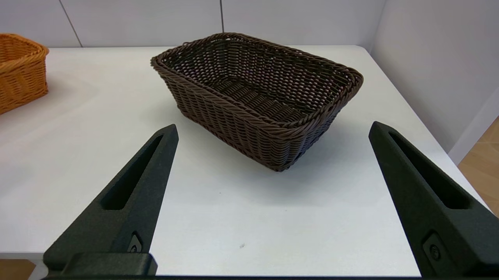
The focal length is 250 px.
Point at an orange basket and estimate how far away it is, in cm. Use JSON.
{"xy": [25, 60], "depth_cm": 50.5}
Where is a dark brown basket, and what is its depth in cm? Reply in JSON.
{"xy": [260, 90], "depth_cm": 55.0}
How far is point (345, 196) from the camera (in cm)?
36.0
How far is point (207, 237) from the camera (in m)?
0.318
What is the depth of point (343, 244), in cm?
30.7
